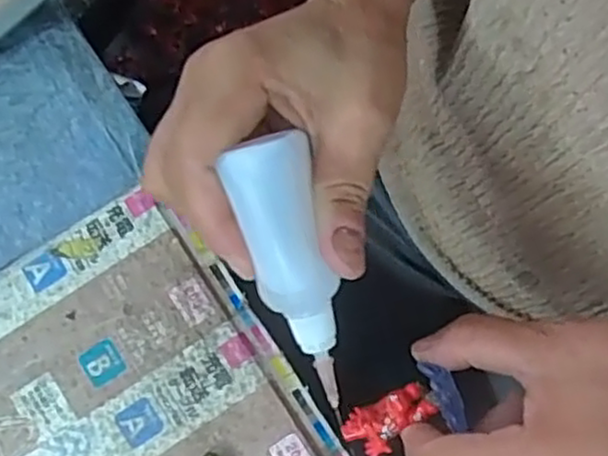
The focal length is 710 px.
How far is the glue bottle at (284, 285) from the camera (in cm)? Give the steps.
Opposite edges: (245, 144), (338, 414)
True size ≈ 10.5 cm
Apparent size = sqrt((338 - 245)^2 + (414 - 144)^2) = 286 px
Distance from the camera = focal length * true size / apparent size = 710 * 10.5 / 286 = 26.1 cm
